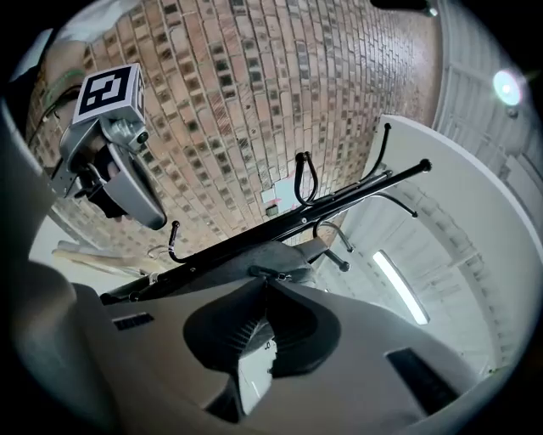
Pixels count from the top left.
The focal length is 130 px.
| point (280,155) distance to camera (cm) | 66.2 |
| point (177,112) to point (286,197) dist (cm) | 77.2 |
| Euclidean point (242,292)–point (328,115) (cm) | 87.1 |
